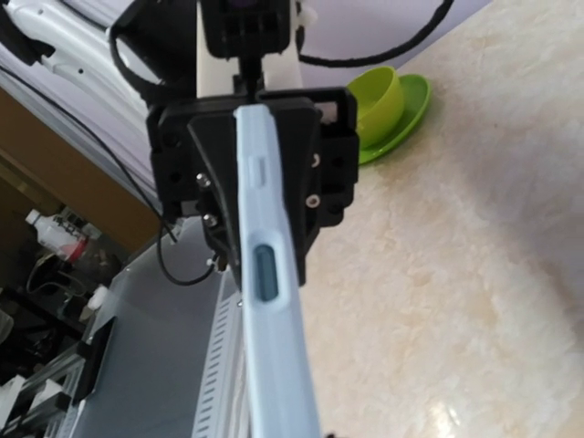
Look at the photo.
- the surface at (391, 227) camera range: 43.4 cm.
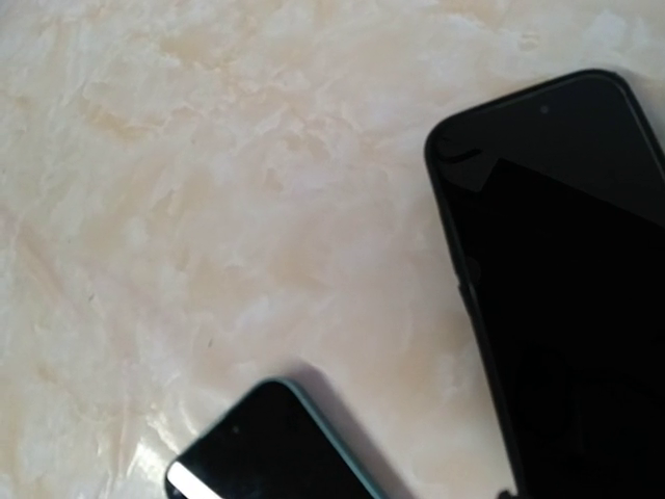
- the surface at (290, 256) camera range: 20.5 cm.
